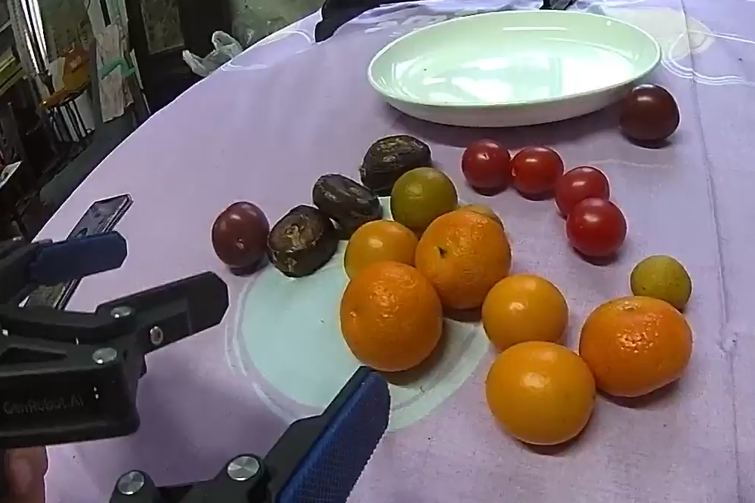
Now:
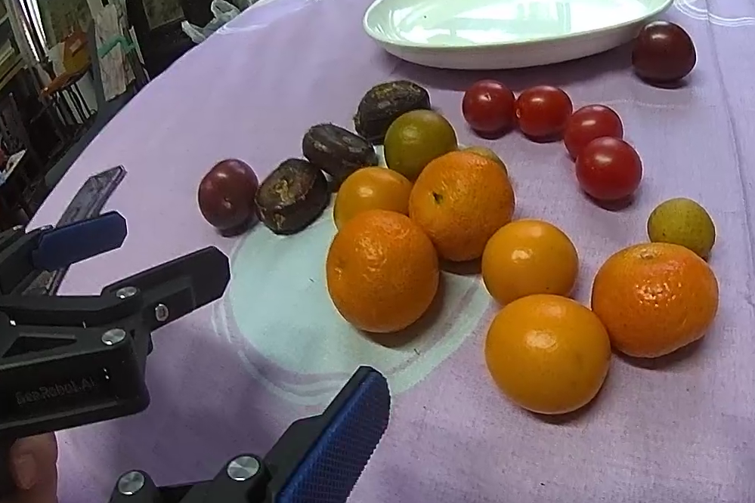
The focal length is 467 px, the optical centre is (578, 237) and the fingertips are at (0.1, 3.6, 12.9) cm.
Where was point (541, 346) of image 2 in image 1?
[536, 385]
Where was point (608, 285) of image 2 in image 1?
[594, 333]
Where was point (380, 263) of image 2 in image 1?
[392, 310]
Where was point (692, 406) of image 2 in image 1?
[668, 440]
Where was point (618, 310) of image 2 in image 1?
[602, 355]
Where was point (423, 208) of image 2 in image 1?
[429, 261]
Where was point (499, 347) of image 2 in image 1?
[498, 386]
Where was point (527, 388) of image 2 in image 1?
[521, 422]
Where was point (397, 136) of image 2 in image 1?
[403, 192]
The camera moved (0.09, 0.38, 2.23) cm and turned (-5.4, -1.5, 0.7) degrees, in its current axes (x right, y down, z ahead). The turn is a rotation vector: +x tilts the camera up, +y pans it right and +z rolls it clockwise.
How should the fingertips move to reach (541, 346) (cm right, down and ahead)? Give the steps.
Match in image 1: (536, 385)
Lens distortion: too large to triangulate
Estimated depth ~ 13.2 cm
Right of the camera = (x - centre x) * depth / focal length = (541 - 578) * 13.2 / 467 = -1.0 cm
Down from the camera = (y - centre y) * depth / focal length = (346 - 237) * 13.2 / 467 = 3.1 cm
From the fingertips = (right, down, depth) - fingertips = (-1.0, 3.1, 13.2) - (0.1, 3.6, 12.9) = (-1.1, -0.5, 0.3) cm
If I closed now, would that point be between the fingertips? yes
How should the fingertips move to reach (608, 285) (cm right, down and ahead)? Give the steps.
Match in image 1: (594, 333)
Lens distortion: small
With the camera's turn undone = (594, 333) rotated by (5.4, 1.5, -0.7) degrees = (607, 288)
Parallax in y = 288 - 285 = 3 px, too small to triangulate
Estimated depth ~ 15.2 cm
Right of the camera = (x - centre x) * depth / focal length = (608 - 578) * 15.2 / 467 = 1.0 cm
Down from the camera = (y - centre y) * depth / focal length = (285 - 237) * 15.2 / 467 = 1.6 cm
From the fingertips = (right, down, depth) - fingertips = (1.0, 1.6, 15.2) - (0.1, 3.6, 12.9) = (0.9, -2.0, 2.3) cm
If I closed now, would that point be between the fingertips? no
